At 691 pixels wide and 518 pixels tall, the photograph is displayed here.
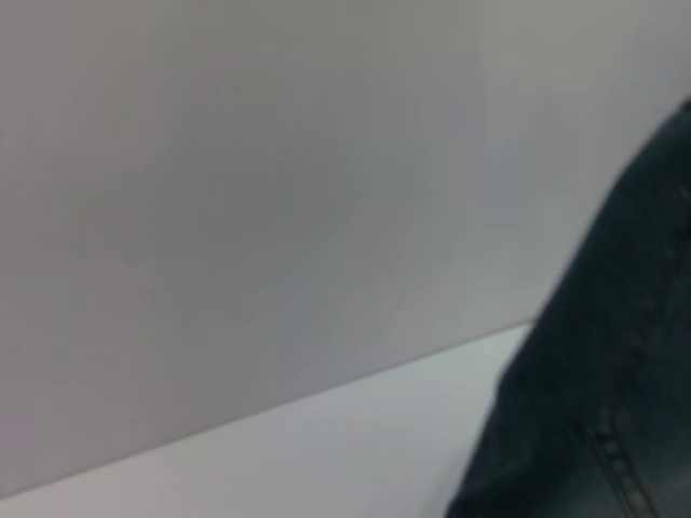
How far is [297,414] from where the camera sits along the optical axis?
41.9 centimetres

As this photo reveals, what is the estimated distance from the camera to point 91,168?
0.315 meters

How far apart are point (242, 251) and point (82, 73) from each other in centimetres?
13.0

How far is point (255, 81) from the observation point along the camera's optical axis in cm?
36.6

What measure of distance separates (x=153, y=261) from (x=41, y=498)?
126mm

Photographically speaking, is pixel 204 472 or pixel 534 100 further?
pixel 534 100

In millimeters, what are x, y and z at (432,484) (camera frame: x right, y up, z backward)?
(49, -117, -349)

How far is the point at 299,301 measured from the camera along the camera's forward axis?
1.396 feet

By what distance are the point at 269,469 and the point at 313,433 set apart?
0.158 feet

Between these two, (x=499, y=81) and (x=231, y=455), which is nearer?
(x=231, y=455)

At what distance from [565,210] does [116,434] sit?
454 millimetres

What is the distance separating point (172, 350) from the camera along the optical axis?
14.46 inches

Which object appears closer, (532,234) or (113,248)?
(113,248)

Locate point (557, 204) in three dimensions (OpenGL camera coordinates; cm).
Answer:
(20.3, 5.4, -61.5)

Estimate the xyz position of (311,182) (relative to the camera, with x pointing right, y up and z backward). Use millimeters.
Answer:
(-17, 50, -409)

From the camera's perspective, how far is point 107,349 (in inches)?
13.42

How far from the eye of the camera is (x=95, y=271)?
327mm

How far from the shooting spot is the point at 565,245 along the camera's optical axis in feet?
2.109

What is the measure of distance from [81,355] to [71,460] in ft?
0.183

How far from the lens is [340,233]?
1.433 ft

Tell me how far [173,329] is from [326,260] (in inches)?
4.53
